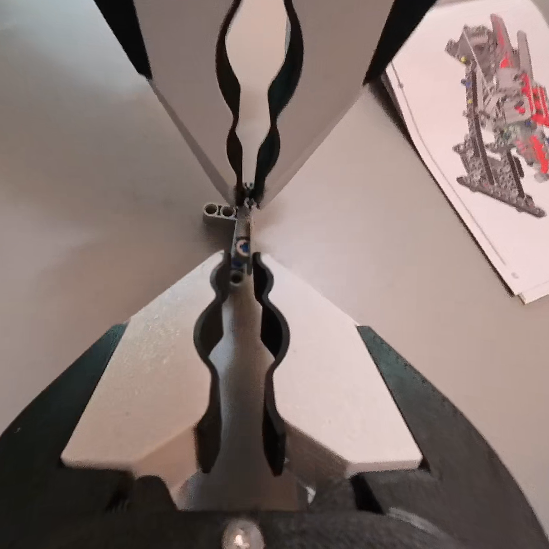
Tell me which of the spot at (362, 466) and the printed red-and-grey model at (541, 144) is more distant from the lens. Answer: The printed red-and-grey model at (541, 144) is the farther one.
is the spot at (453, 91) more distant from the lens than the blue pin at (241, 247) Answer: Yes
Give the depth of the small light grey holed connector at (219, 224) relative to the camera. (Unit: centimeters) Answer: 17.4 cm from the camera.
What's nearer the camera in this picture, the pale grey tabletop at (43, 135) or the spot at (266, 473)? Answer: Should be the spot at (266, 473).
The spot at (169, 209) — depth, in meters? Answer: Maybe 0.172 m.
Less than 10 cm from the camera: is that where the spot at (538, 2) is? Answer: No
